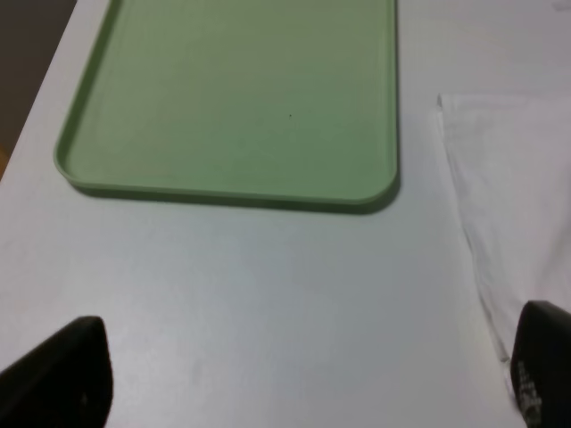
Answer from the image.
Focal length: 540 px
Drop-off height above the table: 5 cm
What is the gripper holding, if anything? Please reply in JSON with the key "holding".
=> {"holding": null}
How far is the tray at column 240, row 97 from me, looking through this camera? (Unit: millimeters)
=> Approx. 406 mm
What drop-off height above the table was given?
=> 5 cm
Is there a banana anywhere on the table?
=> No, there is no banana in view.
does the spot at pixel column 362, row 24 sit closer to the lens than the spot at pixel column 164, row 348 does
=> Nope
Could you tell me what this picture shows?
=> A shallow green tray and a piece of white cloth lie on a pale tabletop, with dark gripper fingers in the lower corners.
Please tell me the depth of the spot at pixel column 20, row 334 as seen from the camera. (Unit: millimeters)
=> Approx. 323 mm
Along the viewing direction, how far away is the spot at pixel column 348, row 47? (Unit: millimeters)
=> Approx. 429 mm
